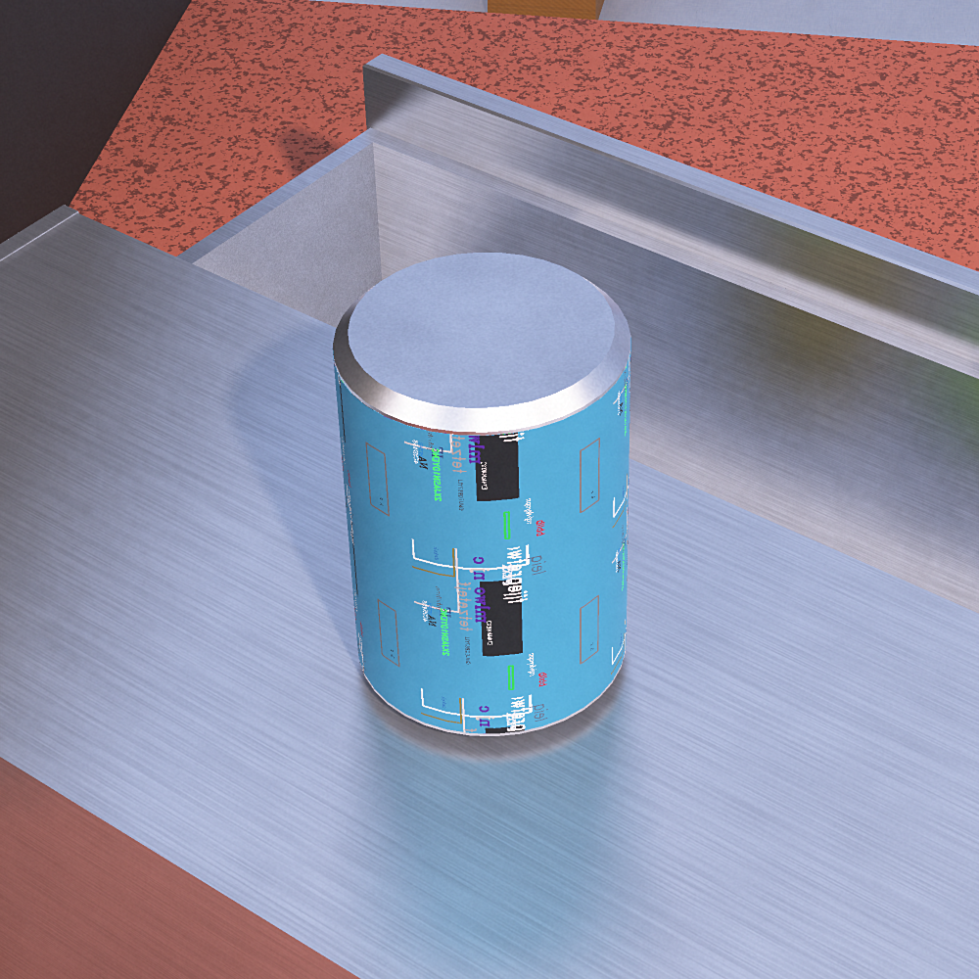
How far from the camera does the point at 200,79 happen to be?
1229mm

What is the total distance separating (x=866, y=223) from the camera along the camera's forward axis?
1.108m

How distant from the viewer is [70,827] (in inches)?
24.38

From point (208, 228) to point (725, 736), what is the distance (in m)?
0.568

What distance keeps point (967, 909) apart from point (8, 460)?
322mm

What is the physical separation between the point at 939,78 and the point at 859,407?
0.422 metres

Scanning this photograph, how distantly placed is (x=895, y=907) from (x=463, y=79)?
2.389ft

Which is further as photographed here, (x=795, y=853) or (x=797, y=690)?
(x=797, y=690)

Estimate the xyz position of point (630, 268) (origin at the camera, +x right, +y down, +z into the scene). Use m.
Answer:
(0.053, -0.083, 0.879)

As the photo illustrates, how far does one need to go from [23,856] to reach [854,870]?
0.750 feet

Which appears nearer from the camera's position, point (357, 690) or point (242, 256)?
point (357, 690)

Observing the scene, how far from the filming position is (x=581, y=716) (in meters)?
0.629

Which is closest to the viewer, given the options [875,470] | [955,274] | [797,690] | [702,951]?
[702,951]

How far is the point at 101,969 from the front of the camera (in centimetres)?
65.6

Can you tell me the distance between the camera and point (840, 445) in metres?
0.860

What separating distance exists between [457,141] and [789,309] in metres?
0.157

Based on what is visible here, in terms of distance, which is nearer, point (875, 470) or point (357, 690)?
point (357, 690)

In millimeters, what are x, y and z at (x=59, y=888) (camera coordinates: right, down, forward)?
(-118, 110, 645)

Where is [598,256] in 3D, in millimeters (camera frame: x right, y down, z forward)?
(41, -88, 886)

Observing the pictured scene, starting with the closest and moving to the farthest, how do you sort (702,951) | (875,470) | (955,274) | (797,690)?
(702,951) → (797,690) → (955,274) → (875,470)

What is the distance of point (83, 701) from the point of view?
639 millimetres

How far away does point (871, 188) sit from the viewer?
1.132 meters

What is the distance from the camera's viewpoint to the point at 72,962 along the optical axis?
0.666m
